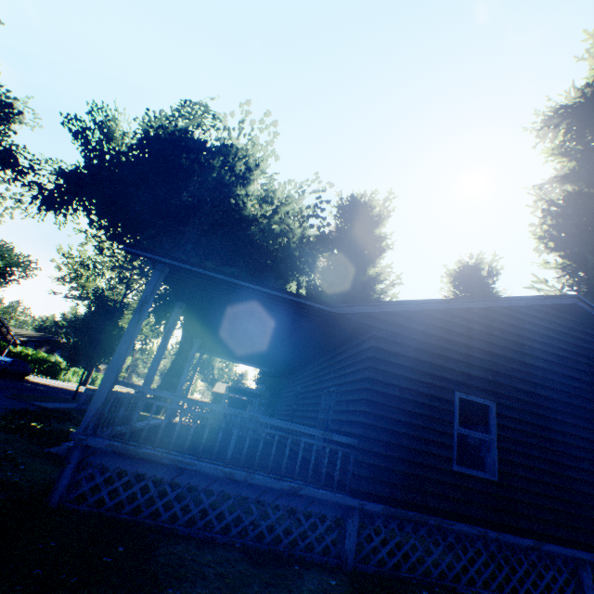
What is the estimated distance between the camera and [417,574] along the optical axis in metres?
5.41

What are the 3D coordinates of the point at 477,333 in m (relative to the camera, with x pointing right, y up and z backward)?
(4.48, -0.91, -7.37)

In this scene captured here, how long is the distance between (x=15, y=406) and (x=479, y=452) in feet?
71.3

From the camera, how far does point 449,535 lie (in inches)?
226

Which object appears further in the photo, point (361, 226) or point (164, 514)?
point (361, 226)

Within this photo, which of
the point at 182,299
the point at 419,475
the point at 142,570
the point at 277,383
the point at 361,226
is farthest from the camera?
the point at 361,226

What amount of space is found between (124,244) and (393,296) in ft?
62.2

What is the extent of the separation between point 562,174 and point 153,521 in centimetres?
2139

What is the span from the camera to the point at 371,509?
546 centimetres

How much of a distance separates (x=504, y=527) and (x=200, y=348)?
45.2ft

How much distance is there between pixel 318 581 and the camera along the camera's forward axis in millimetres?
4520

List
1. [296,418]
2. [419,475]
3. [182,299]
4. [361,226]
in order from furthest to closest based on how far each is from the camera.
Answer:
[361,226] → [296,418] → [182,299] → [419,475]

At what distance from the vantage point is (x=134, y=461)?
16.9 ft

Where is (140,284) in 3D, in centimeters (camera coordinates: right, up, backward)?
(-2554, 205, -4850)

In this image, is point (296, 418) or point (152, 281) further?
point (296, 418)

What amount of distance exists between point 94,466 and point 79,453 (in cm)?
33

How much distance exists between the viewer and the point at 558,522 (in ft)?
20.2

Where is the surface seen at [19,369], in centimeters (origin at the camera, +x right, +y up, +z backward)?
(-2562, -672, -2738)

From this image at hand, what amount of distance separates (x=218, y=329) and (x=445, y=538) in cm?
826

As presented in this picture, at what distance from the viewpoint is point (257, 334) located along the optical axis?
10031 millimetres

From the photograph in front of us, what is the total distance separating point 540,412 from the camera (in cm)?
697

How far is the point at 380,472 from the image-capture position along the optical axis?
580 centimetres

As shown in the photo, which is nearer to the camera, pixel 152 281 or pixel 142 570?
pixel 142 570
